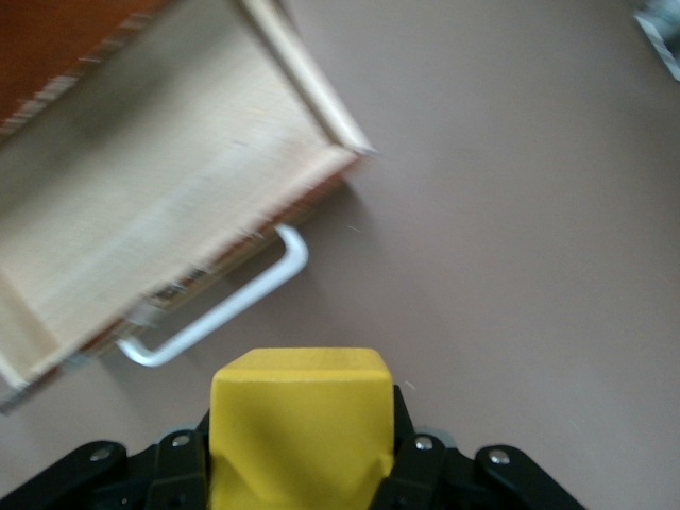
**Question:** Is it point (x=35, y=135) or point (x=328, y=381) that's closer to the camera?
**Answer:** point (x=328, y=381)

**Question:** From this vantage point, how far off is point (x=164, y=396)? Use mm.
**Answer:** approximately 487 mm

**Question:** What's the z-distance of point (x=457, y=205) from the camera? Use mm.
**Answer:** approximately 451 mm

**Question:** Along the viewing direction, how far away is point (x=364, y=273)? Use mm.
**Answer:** approximately 462 mm

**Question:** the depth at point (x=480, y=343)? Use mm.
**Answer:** approximately 461 mm

